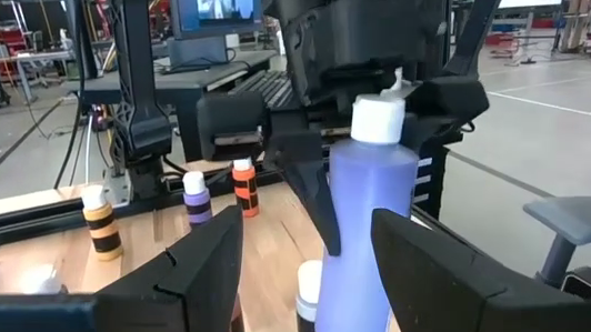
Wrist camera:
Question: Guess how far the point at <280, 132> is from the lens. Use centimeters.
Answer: 20.7 centimeters

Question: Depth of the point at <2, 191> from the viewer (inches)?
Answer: 100.4 inches

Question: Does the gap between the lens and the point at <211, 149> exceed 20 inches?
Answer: nope

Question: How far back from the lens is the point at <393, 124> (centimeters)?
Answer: 19.4 centimeters

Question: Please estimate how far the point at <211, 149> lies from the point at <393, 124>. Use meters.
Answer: 0.106 meters

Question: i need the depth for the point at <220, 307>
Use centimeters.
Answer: 8.1 centimeters

